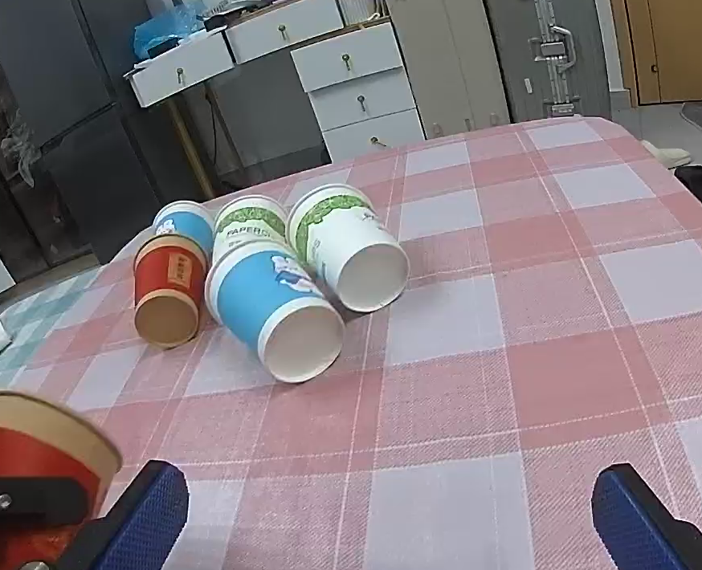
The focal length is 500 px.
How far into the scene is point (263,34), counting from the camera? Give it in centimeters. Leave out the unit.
151.1

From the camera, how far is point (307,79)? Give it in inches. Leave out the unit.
62.2

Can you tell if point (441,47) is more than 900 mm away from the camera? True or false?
True.

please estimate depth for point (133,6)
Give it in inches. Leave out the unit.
69.8

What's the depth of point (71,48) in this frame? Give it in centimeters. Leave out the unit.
156.1

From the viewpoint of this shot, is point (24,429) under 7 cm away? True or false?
False.

